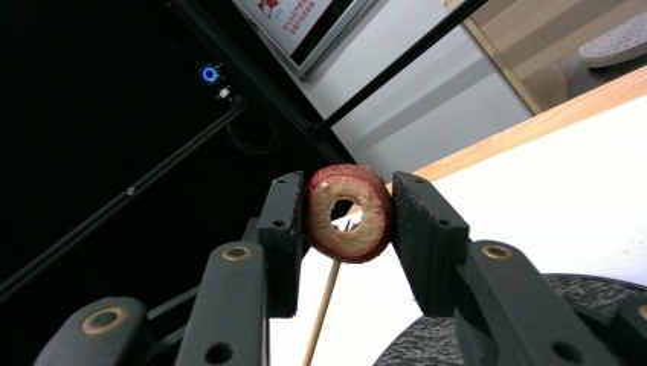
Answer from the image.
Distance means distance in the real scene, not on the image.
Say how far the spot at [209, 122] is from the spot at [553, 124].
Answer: 1.33 meters
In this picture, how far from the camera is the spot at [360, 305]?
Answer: 0.34 meters
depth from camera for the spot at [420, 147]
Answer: 1.64 meters
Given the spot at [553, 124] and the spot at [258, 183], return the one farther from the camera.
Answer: the spot at [258, 183]
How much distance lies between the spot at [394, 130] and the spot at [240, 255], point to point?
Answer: 1.65 meters
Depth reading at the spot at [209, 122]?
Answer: 1.44 meters
